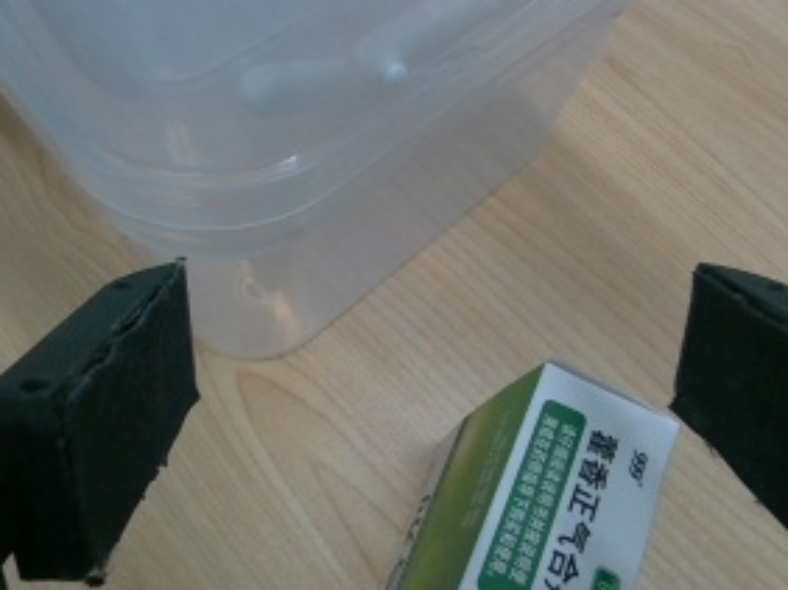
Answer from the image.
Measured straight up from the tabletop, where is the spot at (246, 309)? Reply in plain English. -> It's 0.031m up.
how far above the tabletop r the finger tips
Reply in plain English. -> The drop is 0.100m.
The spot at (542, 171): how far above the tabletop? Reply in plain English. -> Its height is 0.000m.
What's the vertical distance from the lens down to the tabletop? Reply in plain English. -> It's 0.202m up.
